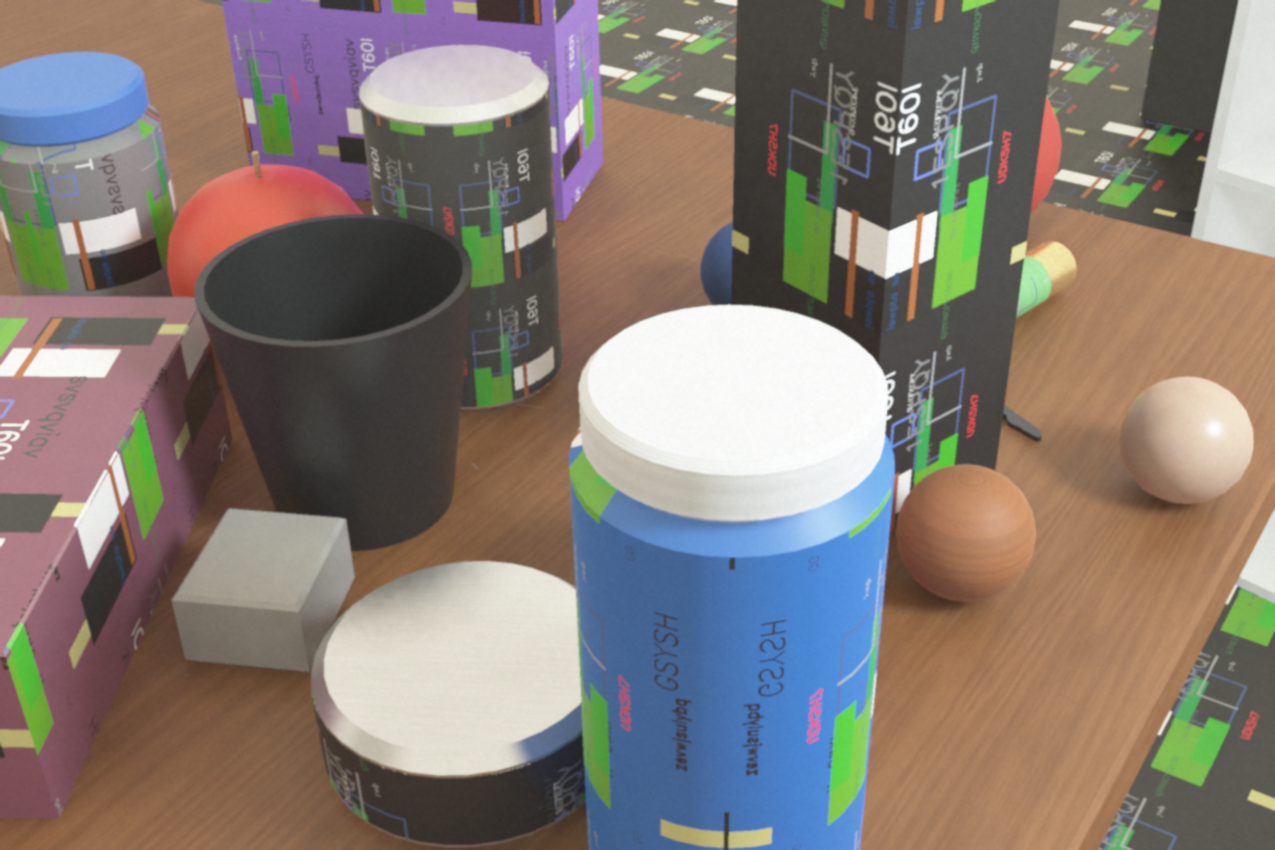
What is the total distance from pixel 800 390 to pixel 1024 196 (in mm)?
200

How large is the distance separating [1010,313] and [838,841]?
21.0 centimetres

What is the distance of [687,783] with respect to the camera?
34.8cm

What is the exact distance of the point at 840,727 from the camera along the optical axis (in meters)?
0.350

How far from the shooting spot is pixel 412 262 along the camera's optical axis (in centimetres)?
53.5

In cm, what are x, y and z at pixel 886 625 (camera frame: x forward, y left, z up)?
(48.9, -7.7, -6.2)

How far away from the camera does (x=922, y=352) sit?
493mm

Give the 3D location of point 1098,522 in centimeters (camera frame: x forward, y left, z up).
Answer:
(53.0, -15.5, -3.3)

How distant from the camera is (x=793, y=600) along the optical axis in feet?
1.046

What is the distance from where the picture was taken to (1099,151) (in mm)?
2858

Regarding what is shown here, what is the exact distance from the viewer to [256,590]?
1.530 ft

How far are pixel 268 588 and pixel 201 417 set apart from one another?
0.331ft

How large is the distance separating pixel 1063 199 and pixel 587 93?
6.957ft

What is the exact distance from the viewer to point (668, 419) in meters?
0.315

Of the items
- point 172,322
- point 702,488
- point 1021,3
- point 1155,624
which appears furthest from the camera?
point 172,322

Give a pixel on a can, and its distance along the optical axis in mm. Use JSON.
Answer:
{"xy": [455, 705], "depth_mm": 413}

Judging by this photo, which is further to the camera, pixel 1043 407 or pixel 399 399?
pixel 1043 407

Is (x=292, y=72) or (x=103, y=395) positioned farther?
(x=292, y=72)

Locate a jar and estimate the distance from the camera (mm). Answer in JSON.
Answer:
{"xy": [84, 178], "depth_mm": 600}
